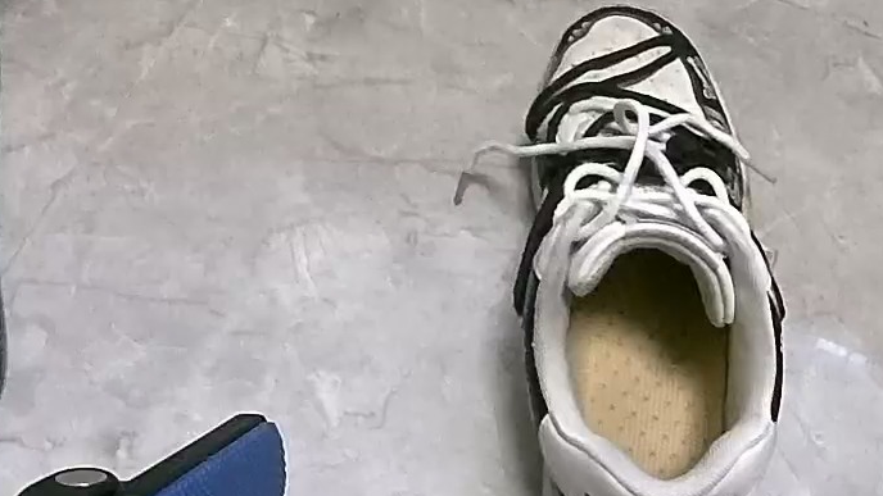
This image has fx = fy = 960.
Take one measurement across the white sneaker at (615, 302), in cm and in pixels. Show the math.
Actual span ≈ 9.4 cm
Opposite edges: (523, 316), (773, 279)
Apparent span = √((773 - 523)² + (316 - 279)²) = 253 px
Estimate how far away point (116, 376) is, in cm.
41.0
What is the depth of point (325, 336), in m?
0.43
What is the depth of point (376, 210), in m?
0.47
